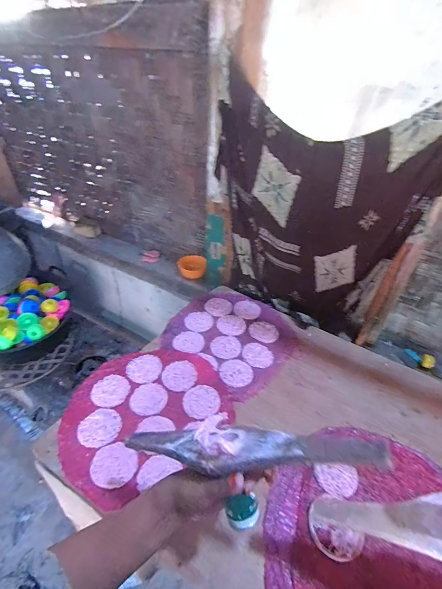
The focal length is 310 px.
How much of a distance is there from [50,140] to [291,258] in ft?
4.289

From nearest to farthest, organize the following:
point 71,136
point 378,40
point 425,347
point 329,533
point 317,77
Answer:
1. point 329,533
2. point 378,40
3. point 317,77
4. point 425,347
5. point 71,136

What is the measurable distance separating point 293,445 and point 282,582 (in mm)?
343

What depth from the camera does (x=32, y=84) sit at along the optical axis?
1339mm

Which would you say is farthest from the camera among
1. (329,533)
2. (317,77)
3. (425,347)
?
(425,347)

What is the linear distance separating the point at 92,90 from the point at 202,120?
0.502m

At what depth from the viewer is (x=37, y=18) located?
1133 mm

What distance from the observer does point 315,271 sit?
0.845m

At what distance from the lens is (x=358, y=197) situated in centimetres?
68.9

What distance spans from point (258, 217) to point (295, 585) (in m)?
0.748

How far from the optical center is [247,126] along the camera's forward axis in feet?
2.395

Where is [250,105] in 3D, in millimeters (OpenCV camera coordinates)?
(67, -432, 703)

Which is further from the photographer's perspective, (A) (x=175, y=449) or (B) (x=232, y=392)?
(B) (x=232, y=392)

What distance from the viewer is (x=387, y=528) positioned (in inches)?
12.35

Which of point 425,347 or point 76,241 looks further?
point 76,241

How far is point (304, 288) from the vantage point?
3.013ft

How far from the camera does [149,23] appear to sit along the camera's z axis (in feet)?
2.734

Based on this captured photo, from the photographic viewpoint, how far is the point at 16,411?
1139 millimetres

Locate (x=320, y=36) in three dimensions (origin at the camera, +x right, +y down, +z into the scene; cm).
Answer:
(21.2, -55.3, 65.8)

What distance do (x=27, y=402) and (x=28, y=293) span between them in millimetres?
412

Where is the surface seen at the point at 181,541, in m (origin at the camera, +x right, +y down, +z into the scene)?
(-0.061, 0.386, 0.480)

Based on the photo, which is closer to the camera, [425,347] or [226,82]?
[226,82]

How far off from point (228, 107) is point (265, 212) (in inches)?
10.42
